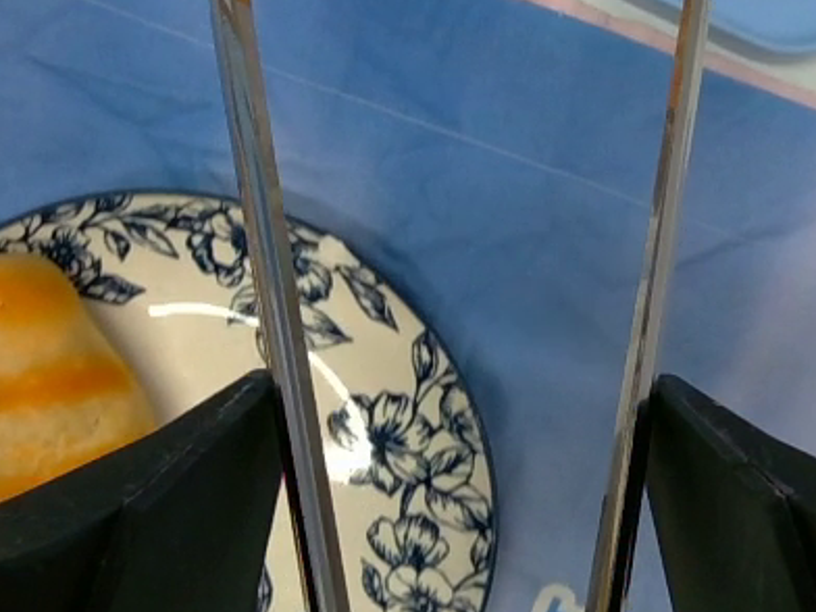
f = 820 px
Which side edge of the image, right or left, would the ridged golden roll reach first if pushed sideways along the shortest route out?
[A] left
[B] right

[A] left

If the image is split into two equal columns numbered 0 and 1 from the right, which holds the ridged golden roll, column 0 or column 1?
[A] column 0
[B] column 1

[B] column 1

